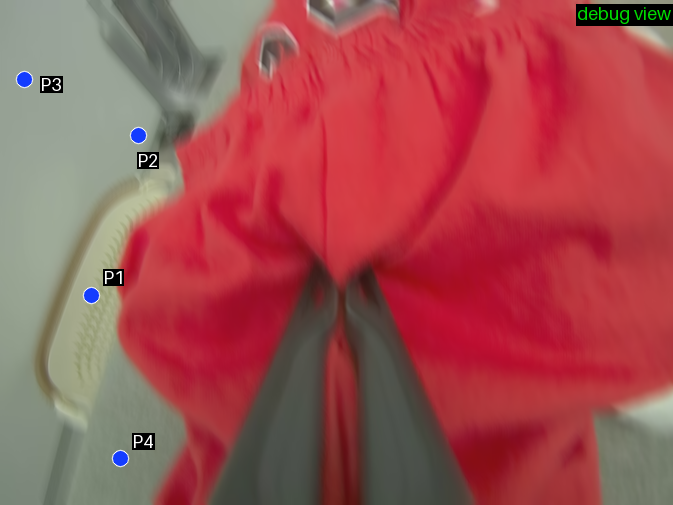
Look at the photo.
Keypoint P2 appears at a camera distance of 22.2 inches.
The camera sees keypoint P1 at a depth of 17.8 inches.
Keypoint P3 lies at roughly 14.7 inches from the camera.
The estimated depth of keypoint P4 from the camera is 5.9 inches.
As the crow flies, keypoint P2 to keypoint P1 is 11.1 inches.
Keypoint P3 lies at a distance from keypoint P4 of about 18.2 inches.
